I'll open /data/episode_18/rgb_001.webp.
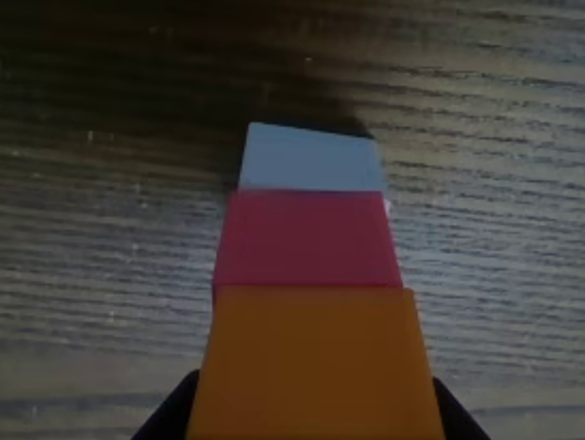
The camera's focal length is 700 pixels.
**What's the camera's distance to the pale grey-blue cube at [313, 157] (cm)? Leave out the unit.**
13.1

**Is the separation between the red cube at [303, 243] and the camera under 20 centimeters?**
yes

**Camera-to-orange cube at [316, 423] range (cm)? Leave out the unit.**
7.5

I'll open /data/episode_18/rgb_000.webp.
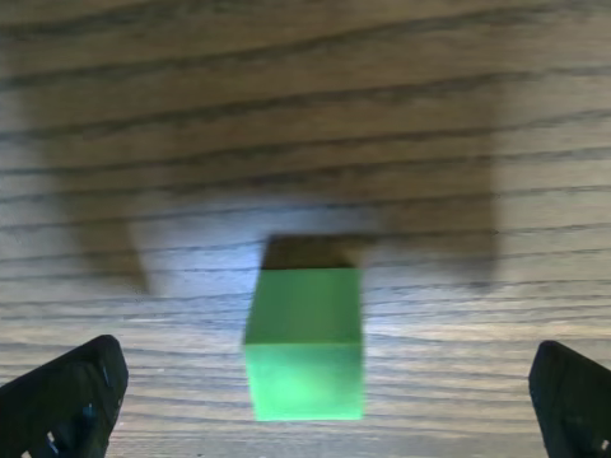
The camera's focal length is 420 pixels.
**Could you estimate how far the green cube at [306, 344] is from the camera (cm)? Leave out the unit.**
8.6

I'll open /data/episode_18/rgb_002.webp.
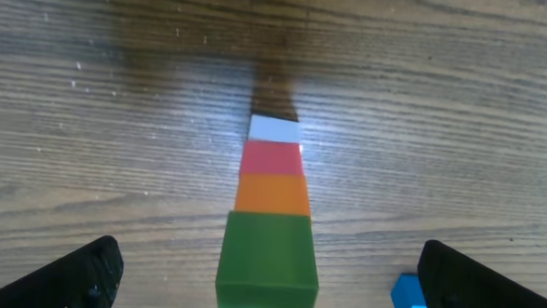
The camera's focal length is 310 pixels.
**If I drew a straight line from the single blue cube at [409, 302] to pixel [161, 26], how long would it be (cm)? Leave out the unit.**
22.9

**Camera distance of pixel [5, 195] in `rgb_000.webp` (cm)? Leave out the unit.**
10.3

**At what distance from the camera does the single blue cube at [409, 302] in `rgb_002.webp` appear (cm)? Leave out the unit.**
20.9

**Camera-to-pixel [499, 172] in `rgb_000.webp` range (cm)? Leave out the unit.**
9.4

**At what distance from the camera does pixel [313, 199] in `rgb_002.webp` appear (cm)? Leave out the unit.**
19.0

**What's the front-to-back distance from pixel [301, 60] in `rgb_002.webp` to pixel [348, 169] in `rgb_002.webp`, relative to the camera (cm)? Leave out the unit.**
3.0

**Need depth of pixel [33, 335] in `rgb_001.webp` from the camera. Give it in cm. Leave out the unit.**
16.1

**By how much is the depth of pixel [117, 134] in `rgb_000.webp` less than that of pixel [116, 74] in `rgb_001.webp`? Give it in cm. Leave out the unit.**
3.8

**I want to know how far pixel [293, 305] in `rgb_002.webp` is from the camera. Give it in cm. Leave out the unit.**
7.8

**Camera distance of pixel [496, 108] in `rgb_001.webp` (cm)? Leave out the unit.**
13.5

